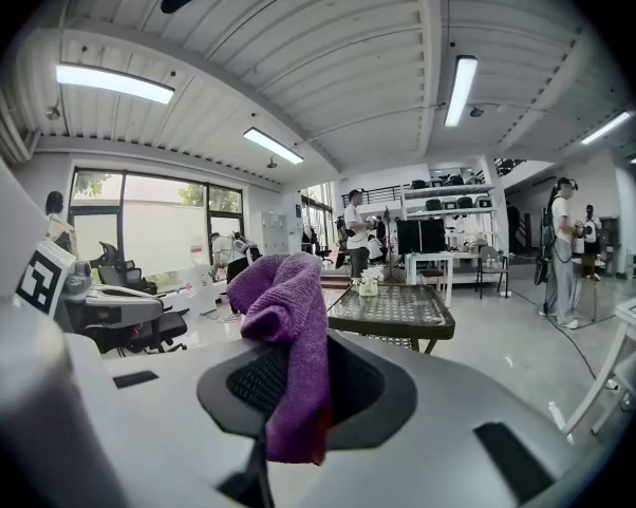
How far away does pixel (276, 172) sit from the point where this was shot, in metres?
3.78 metres

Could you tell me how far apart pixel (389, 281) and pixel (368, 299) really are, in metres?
2.81 metres

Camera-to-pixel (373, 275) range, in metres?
1.00 metres

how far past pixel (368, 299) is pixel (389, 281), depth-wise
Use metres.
2.47 metres

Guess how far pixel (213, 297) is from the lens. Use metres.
2.53 metres

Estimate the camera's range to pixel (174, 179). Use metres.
2.36 metres

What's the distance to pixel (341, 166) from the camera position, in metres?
3.72 metres

